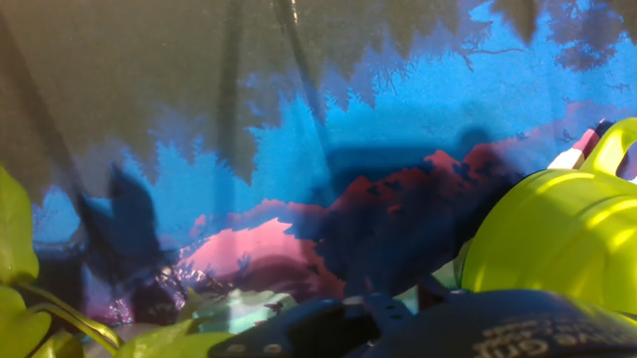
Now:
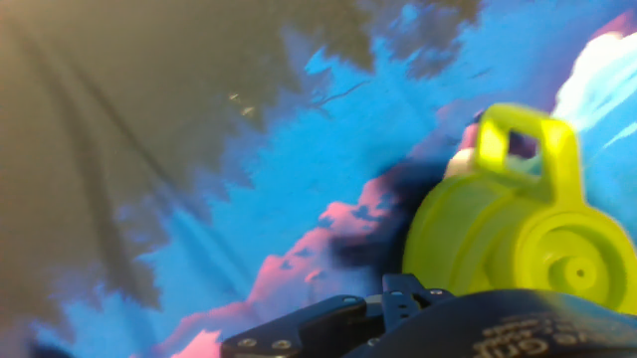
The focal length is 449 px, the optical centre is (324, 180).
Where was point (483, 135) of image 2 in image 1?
[607, 142]
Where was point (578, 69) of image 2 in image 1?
out of view
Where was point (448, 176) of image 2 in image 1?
[552, 169]
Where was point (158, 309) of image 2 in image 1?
[247, 183]
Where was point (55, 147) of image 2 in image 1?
out of view
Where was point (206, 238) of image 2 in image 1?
[314, 135]
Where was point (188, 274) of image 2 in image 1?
[284, 162]
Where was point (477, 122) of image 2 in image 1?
[599, 129]
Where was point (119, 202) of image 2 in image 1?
[251, 69]
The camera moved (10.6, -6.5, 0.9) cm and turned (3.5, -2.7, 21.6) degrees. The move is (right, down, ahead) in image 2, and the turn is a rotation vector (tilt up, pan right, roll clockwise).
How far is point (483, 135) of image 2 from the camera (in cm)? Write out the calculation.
Match in image 1: (607, 142)
Lens distortion: small
Without the rotation = (607, 142) rotated by (-3.5, 2.7, -21.6) degrees = (604, 61)
Shift in x = 604 − 483 = 121 px
Pixels from centre = 604 − 324 = 280 px
Depth = (focal length × move right − pixels from centre × move ahead) / shift = (449 × 10.6 − 280 × 0.9) / 121 = (4759.4 − 252) / 121 = 4507.4 / 121 = 37.3 cm
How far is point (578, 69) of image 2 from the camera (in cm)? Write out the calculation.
Match in image 1: out of view, so can't triangulate
Depth ≈ 40.7 cm
